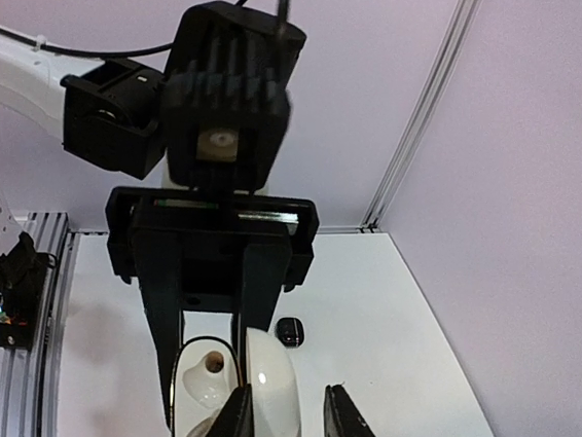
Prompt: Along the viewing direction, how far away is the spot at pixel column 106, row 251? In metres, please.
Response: Around 0.603 metres

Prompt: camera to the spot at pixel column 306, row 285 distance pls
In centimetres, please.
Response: Around 66.6 centimetres

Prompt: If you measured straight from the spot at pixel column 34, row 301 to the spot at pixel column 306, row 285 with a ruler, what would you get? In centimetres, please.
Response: Around 49.9 centimetres

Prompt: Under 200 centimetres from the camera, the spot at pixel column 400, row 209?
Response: Yes

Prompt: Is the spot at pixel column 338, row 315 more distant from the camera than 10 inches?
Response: Yes

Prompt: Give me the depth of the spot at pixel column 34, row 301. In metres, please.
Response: Around 0.463 metres

